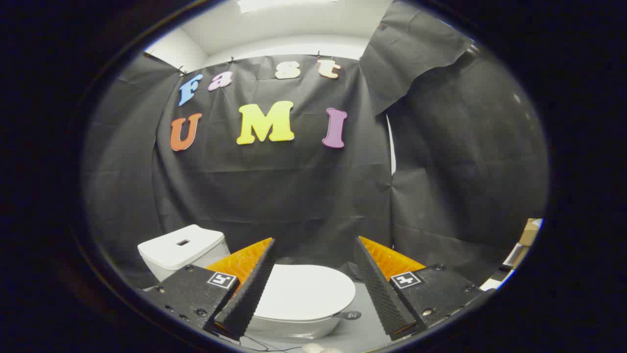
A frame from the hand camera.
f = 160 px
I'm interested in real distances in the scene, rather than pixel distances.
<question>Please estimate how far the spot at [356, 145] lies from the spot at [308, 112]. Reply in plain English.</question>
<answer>A straight line from the spot at [356, 145] to the spot at [308, 112] would be 0.429 m long.</answer>
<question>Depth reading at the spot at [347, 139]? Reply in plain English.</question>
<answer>The spot at [347, 139] is at a depth of 1.048 m.</answer>
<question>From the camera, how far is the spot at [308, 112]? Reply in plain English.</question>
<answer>The camera is separated from the spot at [308, 112] by 1.009 m.</answer>
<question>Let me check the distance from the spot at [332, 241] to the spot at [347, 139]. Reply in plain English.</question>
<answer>The 3D distance between the spot at [332, 241] and the spot at [347, 139] comes to 0.840 m.</answer>
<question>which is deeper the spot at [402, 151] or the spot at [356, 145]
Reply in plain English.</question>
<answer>Out of the spot at [402, 151] and the spot at [356, 145], the one further from the camera is the spot at [356, 145].</answer>
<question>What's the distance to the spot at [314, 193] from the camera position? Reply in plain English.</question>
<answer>The spot at [314, 193] appears at a camera distance of 1.050 m.</answer>
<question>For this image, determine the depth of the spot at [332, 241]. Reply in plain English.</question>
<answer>The estimated depth of the spot at [332, 241] from the camera is 1.066 m.</answer>
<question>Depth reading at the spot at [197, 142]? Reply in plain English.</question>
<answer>The distance from the camera to the spot at [197, 142] is 0.909 m.</answer>
